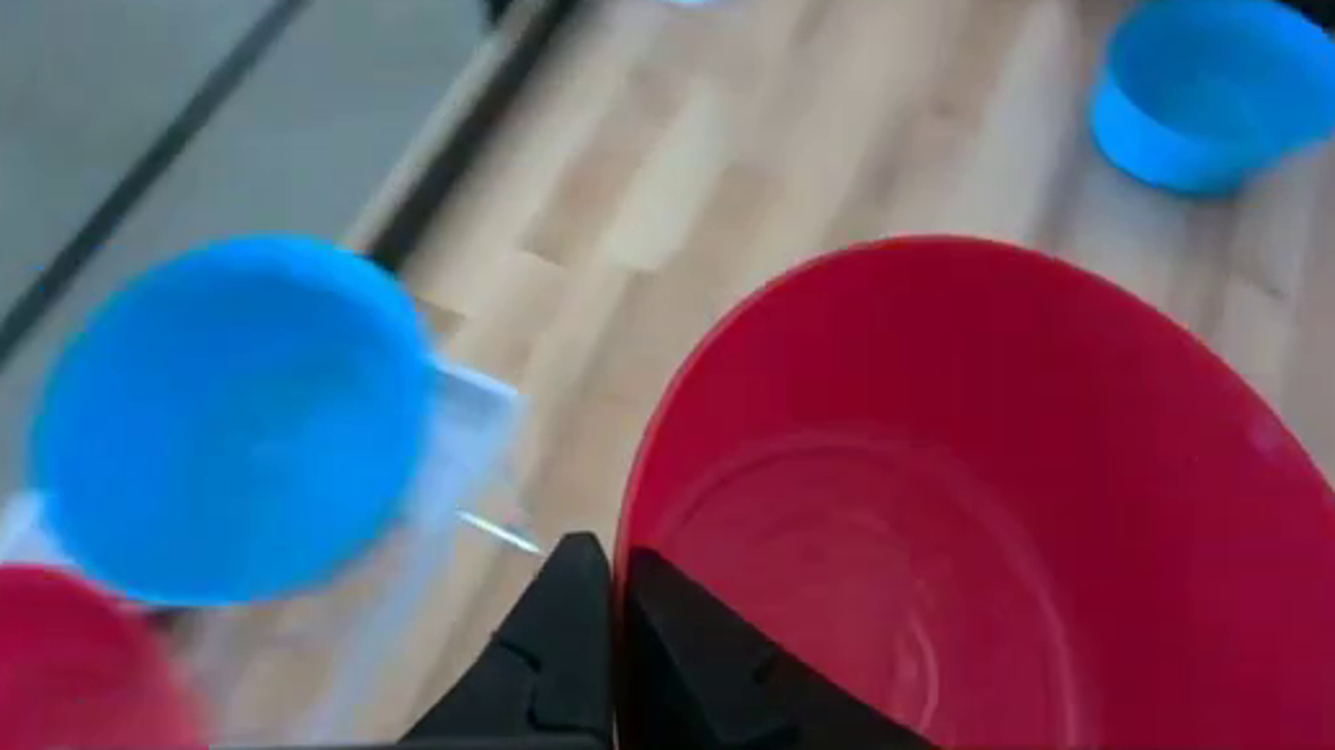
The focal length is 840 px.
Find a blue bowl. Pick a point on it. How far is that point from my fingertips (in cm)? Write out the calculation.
Where the fingertips would meet: at (623, 579), depth ~ 11.0 cm
Blue bowl: at (225, 442), depth ~ 28.5 cm
Forward = object depth - fingertip depth = 28.5 - 11.0 = 17.5 cm
Right of the fingertips ~ -12.0 cm
Down from the fingertips ~ -1.6 cm
Total distance = sqrt(forward**2 + right**2 + down**2) = sqrt(17.5**2 + (-12.0)**2 + (-1.6)**2) = 21.3 cm
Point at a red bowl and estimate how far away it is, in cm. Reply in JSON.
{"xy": [3, 671], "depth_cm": 24.5}
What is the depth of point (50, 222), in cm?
171.9
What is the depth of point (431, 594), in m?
0.410
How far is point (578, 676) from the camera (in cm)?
7.0
